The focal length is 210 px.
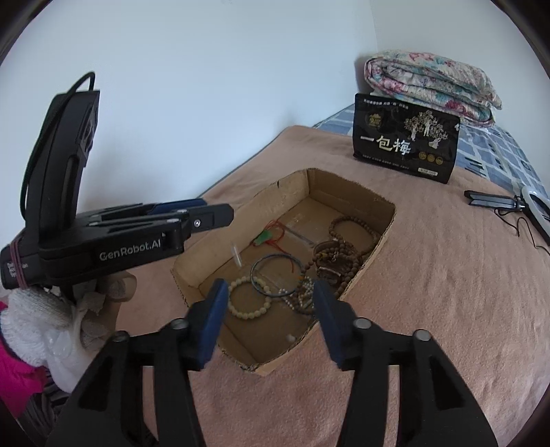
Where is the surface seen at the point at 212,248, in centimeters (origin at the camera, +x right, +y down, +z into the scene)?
(-7.7, 2.6, 27.4)

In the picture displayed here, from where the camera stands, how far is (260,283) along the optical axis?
25.5cm

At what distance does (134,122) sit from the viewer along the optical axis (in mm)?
280

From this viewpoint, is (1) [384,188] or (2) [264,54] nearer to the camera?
(1) [384,188]

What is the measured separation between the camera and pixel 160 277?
30.4 cm

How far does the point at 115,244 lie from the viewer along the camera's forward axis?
7.6 cm

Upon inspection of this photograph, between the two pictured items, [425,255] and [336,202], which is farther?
[336,202]

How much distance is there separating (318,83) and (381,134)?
41.5cm

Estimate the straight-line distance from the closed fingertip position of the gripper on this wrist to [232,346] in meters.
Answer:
0.110

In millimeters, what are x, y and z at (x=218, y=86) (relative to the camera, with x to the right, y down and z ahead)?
(-113, -307, 372)

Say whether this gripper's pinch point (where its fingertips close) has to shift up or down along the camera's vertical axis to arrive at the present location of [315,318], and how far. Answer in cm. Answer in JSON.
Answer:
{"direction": "down", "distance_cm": 6.3}

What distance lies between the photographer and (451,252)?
0.227 m

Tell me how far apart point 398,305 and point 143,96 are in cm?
50.1

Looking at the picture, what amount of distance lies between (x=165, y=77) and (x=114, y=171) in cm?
19.6

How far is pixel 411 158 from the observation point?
344mm

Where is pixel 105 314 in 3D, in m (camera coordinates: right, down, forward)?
(-0.112, 0.058, 0.101)

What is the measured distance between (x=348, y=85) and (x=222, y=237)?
0.934m

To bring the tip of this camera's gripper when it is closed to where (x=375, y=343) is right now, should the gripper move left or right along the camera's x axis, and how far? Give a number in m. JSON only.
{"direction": "right", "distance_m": 0.038}

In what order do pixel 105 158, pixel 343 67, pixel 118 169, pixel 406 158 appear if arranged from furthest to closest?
pixel 343 67
pixel 406 158
pixel 118 169
pixel 105 158

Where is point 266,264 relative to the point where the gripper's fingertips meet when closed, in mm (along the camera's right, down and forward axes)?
(-7, 12, 153)

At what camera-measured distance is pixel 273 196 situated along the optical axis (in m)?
0.316

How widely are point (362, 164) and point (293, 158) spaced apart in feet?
0.531

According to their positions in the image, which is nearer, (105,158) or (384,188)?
(105,158)

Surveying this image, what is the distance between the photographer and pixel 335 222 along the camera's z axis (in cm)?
30.1

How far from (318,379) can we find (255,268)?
163 millimetres

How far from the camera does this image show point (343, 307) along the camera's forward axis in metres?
0.090

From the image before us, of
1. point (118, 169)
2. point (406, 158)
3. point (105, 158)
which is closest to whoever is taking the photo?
point (105, 158)
